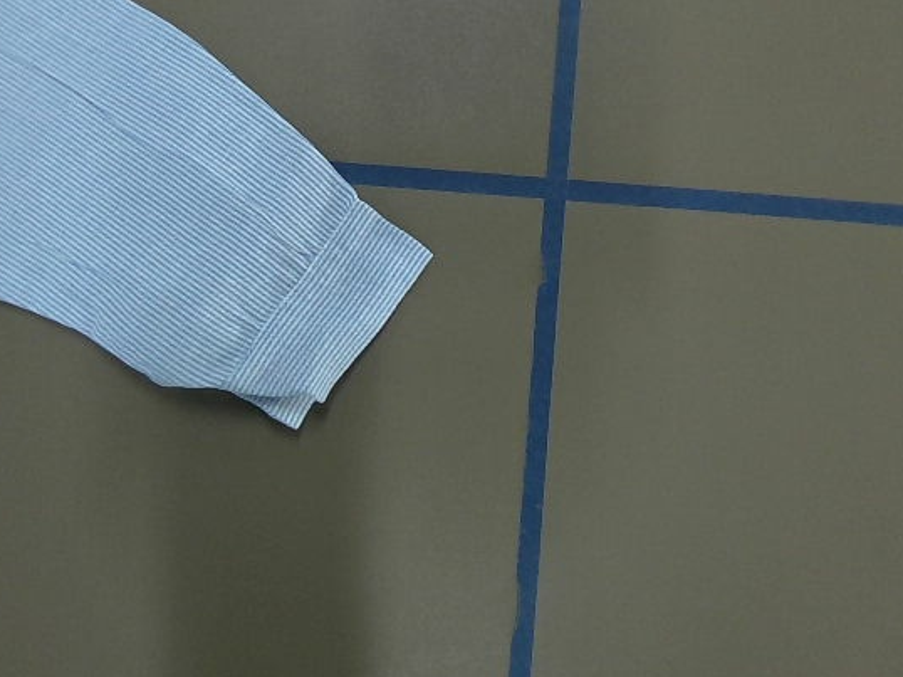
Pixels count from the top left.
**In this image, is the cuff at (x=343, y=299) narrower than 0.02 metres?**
No

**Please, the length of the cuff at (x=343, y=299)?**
~0.103 metres

